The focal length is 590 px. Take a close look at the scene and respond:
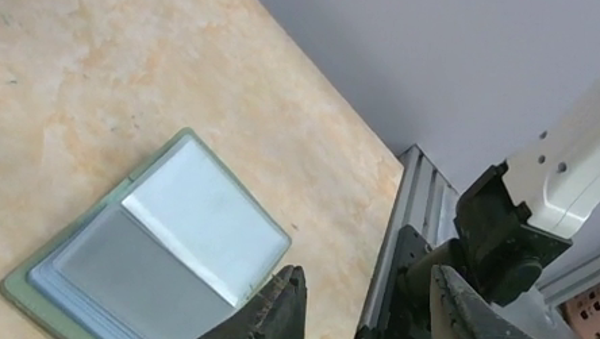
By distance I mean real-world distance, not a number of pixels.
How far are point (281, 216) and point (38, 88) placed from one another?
7.45 inches

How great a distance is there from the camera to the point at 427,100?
0.765 meters

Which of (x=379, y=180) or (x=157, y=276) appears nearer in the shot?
(x=157, y=276)

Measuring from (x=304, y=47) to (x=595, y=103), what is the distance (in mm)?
446

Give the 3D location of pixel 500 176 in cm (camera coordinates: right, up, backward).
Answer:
(16.0, -0.5, -45.1)

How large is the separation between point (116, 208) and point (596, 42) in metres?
0.600

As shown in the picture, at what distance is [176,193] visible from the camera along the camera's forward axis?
354mm

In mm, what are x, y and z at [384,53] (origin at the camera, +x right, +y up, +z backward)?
(110, 149, -751)

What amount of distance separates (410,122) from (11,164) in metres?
0.561

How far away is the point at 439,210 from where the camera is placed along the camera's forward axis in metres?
0.722

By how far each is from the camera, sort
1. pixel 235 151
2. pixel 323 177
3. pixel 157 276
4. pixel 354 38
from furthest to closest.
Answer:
1. pixel 354 38
2. pixel 323 177
3. pixel 235 151
4. pixel 157 276

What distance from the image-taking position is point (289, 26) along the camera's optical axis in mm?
764

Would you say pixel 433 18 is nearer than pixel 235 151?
No

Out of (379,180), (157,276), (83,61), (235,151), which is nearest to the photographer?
(157,276)

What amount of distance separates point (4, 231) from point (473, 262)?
0.326 metres

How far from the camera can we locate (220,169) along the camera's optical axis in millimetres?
374

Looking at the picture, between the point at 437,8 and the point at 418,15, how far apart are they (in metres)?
0.024

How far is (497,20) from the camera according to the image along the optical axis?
69.8 centimetres

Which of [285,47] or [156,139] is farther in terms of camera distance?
[285,47]

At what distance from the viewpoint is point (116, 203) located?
333 mm

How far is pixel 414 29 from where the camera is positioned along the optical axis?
2.389 feet

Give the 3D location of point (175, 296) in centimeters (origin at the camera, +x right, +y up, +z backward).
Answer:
(-6.6, -6.8, -31.8)

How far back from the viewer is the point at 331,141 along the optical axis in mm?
611
